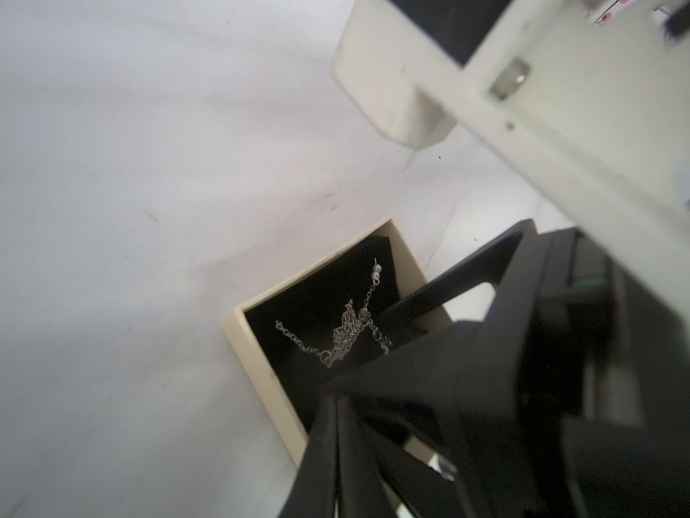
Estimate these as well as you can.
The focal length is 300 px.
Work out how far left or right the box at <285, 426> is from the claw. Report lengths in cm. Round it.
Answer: Left by 2 cm
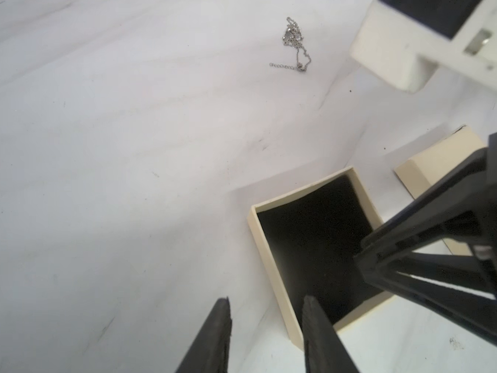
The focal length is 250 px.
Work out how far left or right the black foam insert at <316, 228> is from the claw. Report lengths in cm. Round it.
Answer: Right by 3 cm
